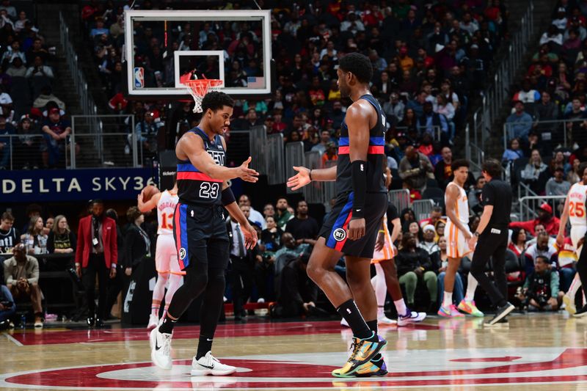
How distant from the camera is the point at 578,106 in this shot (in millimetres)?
21000

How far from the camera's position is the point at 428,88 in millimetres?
23016

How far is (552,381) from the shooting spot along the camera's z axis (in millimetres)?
6258

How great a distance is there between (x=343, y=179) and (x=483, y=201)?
18.5 feet

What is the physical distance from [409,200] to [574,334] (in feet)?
23.3

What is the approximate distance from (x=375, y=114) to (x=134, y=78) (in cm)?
883

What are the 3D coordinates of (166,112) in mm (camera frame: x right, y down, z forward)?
(-2128, -1386, 16531)

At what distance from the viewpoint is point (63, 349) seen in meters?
9.87

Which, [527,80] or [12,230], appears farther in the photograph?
[527,80]

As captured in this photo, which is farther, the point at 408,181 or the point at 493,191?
the point at 408,181

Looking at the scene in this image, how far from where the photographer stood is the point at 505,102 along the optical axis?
24.0m

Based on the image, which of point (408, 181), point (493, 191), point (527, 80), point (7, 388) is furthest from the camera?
point (527, 80)

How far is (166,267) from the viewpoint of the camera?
12.1 meters

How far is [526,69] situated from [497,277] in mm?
13599

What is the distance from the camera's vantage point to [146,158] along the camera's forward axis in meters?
20.1

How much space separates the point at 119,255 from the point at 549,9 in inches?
601

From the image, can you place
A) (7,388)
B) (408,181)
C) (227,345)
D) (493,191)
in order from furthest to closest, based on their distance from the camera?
1. (408,181)
2. (493,191)
3. (227,345)
4. (7,388)

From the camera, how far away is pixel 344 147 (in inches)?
279

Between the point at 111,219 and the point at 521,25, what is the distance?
1459cm

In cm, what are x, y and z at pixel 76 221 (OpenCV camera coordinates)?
(-481, 59, 2194)

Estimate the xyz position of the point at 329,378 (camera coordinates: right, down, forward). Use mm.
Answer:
(240, 1233, 6672)

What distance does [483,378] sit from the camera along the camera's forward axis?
6.46 metres

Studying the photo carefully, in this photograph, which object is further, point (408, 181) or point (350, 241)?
point (408, 181)
